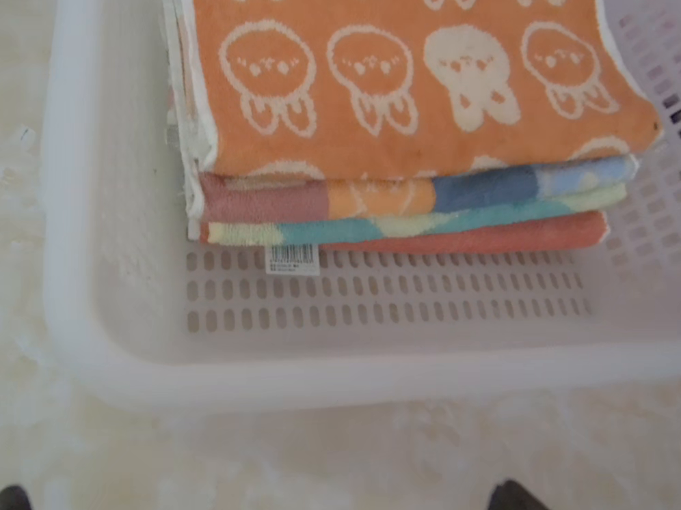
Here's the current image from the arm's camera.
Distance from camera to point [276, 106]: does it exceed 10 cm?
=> Yes.
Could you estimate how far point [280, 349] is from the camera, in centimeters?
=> 24.3
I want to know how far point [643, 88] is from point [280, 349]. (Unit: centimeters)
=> 27.4
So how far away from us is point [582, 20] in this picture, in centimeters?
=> 31.1
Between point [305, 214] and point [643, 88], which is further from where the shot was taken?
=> point [643, 88]
